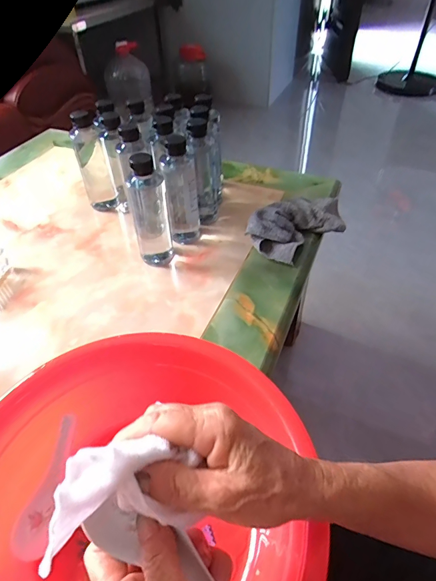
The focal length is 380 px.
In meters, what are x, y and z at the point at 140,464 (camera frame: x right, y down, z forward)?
(-0.043, 0.096, 0.207)

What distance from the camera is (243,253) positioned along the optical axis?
2.084 feet

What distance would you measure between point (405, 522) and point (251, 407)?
0.505 feet

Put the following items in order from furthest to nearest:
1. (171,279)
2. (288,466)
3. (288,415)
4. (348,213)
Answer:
(348,213), (171,279), (288,415), (288,466)

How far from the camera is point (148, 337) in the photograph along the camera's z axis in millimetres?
399

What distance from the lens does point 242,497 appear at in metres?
0.211

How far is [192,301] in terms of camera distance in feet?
1.831

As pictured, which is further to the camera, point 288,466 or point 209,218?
point 209,218

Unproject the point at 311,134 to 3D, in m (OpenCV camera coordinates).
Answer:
(0.653, -1.093, 2.651)

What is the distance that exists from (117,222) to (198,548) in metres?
0.591

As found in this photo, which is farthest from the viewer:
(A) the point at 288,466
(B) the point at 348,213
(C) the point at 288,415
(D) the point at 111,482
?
(B) the point at 348,213

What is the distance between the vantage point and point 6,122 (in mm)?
1350

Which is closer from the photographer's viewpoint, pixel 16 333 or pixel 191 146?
pixel 16 333

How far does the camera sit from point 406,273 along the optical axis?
4.591 feet

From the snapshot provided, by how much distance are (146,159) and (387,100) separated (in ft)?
7.119

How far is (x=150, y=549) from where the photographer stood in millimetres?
223

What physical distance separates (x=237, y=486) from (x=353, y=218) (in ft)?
4.306

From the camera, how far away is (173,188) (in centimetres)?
62.1

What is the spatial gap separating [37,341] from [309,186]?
1.959 ft

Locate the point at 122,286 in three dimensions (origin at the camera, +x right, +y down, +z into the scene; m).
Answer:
(-0.151, -0.006, 0.597)

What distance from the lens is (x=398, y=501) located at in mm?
245

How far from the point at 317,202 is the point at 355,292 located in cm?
67.1

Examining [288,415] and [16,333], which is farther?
[16,333]
